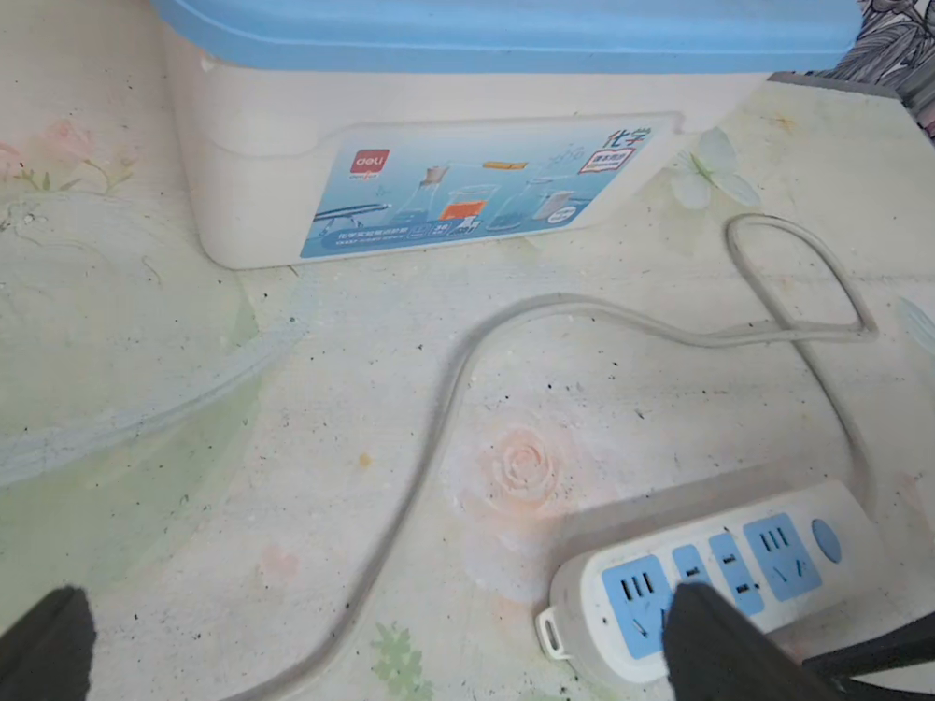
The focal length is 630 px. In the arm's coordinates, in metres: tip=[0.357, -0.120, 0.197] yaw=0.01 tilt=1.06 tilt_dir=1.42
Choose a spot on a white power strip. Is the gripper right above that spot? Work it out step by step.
White power strip: pixel (789, 554)
Going straight down, the gripper lands at: (254, 672)
Gap right in the image ~ 0.259 m
Gap up in the image ~ 0.048 m
Image right, in the arm's axes = (cos(yaw), sin(yaw)) = (cos(0.01), sin(0.01)) = (1.000, 0.010)
Image up, in the arm's axes = (-sin(yaw), cos(yaw)) = (-0.010, 1.000)
Move = gap right * image right + gap up * image up = 0.259 * (1.000, 0.010) + 0.048 * (-0.010, 1.000) = (0.259, 0.051) m
New position = tip + move = (0.357, -0.120) + (0.259, 0.051) = (0.616, -0.069) m
Length of the move = sqrt(0.259**2 + 0.051**2) = 0.264 m
Lined up (within 0.02 m)? 0.264 >= 0.02, so no
